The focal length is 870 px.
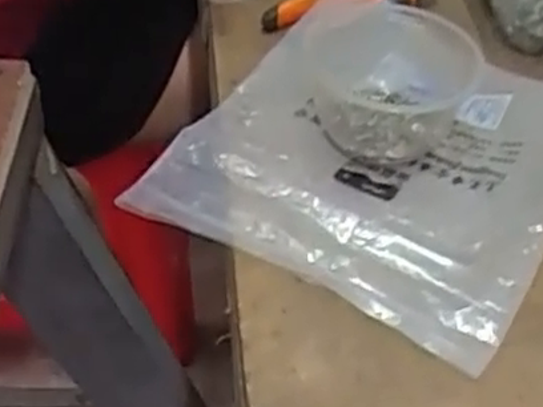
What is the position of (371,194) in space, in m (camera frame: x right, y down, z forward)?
(0.063, -0.006, 0.546)

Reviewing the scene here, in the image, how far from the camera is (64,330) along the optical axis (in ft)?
2.869

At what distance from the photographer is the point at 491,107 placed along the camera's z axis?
0.607 meters

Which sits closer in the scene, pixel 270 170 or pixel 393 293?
pixel 393 293

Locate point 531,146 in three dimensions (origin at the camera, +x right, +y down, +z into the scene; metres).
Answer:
(0.172, -0.038, 0.570)

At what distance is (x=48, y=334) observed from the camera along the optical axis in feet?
2.885

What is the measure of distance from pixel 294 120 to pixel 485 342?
21.0 cm

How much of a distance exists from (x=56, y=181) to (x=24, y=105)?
0.327 ft

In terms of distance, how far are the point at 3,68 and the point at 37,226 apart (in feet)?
0.485

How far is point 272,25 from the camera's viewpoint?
0.669m

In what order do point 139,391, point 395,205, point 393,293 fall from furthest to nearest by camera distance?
point 139,391, point 395,205, point 393,293

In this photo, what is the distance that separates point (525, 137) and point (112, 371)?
1.809 feet

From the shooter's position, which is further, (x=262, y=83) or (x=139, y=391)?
(x=139, y=391)

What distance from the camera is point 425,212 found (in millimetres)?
536

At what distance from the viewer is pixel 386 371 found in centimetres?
45.5

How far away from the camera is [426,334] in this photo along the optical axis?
466mm

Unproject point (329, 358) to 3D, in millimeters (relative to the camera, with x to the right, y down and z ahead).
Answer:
(31, 83, 463)

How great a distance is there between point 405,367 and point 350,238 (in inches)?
3.71

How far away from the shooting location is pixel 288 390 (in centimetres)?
44.6

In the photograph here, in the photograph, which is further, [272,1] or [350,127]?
[272,1]

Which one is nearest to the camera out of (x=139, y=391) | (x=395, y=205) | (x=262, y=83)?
(x=395, y=205)

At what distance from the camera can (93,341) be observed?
0.894 m

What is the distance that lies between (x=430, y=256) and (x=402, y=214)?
3.6cm
